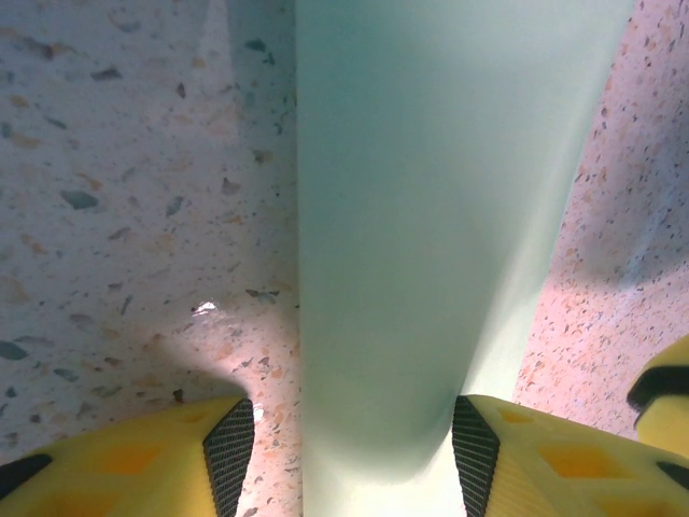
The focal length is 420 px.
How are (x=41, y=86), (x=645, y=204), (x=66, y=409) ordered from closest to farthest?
(x=41, y=86), (x=66, y=409), (x=645, y=204)

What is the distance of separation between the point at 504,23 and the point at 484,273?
0.056m

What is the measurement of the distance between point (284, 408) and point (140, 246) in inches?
2.05

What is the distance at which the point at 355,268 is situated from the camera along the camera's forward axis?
8.7cm

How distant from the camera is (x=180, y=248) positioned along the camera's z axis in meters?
0.069

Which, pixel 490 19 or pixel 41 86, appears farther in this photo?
pixel 490 19

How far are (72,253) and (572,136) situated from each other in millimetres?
109

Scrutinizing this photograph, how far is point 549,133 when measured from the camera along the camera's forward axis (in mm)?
98

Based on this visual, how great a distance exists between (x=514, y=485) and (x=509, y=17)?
81 mm

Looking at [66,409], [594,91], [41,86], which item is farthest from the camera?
[594,91]

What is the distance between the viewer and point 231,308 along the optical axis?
0.259 feet

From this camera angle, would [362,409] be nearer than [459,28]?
No

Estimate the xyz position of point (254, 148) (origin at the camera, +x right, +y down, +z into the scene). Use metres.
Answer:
(-0.015, -0.018, 0.068)

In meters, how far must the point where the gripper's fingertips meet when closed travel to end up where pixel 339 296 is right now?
0.027

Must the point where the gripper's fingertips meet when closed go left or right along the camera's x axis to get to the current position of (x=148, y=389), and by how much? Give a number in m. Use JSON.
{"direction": "left", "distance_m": 0.038}

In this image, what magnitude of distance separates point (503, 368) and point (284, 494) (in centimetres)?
7.8

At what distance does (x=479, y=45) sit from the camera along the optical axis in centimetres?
7.8

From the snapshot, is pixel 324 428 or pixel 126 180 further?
pixel 324 428

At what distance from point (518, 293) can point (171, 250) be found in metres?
0.095

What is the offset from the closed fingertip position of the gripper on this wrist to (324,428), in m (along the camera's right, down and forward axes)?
(-0.006, 0.009, 0.012)

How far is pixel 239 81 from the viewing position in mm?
62

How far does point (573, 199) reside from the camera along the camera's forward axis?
0.377 ft

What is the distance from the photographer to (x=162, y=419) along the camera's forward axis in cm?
7.4

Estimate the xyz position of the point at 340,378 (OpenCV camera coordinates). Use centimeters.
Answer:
(-0.1, 2.9, 9.9)

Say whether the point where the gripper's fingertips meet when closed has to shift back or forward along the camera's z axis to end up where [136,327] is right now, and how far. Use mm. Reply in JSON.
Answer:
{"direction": "back", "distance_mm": 21}

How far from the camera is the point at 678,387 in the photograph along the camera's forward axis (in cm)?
10.0

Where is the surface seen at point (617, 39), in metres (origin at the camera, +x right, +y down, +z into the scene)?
(0.063, -0.050, 0.096)
